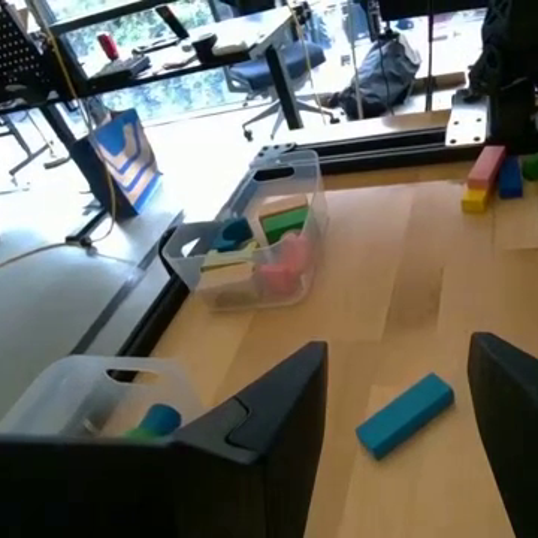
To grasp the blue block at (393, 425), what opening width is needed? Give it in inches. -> Around 1.0 inches across.
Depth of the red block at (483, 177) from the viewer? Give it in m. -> Looks like 0.541 meters.
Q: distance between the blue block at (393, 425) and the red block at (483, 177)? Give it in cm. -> Straight line: 31.6 centimeters.
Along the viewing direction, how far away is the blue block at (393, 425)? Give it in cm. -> Approximately 34.8 centimeters.
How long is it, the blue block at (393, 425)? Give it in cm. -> About 7.6 centimeters.
